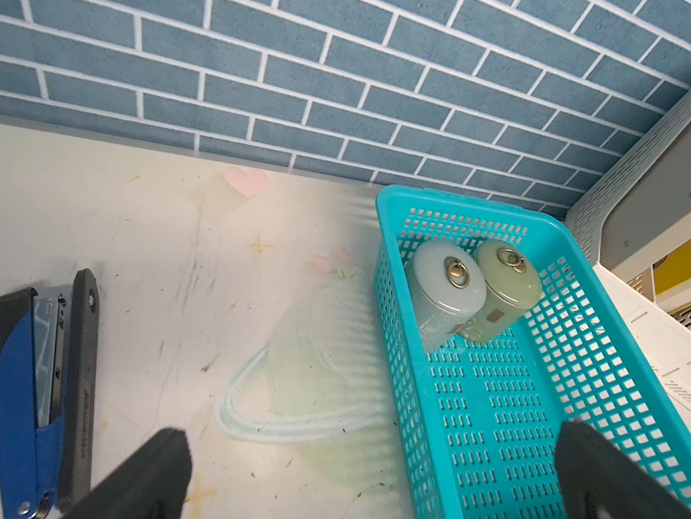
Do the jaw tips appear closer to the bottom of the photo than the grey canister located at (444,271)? Yes.
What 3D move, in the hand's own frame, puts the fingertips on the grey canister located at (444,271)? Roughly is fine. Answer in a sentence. You'd move 0.07 m to the right, 0.12 m down and 0.24 m forward.
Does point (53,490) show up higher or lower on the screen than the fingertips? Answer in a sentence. In the photo, point (53,490) appears lower than the fingertips.
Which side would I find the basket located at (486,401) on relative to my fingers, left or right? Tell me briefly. It's right for the basket.
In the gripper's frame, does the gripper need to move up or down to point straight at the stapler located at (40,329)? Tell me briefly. Move the gripper down.
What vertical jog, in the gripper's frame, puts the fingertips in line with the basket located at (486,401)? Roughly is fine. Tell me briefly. You'd move 0.26 m down.
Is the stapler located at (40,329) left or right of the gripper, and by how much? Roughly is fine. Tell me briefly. 0.24 m to the left.
